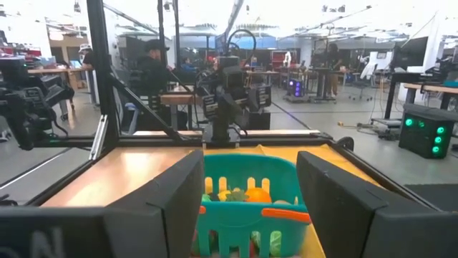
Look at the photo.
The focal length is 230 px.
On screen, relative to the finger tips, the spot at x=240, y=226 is lower.
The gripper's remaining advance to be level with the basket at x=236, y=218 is 12.1 cm.
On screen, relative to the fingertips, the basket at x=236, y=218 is lower.
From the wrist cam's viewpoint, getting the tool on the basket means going down.
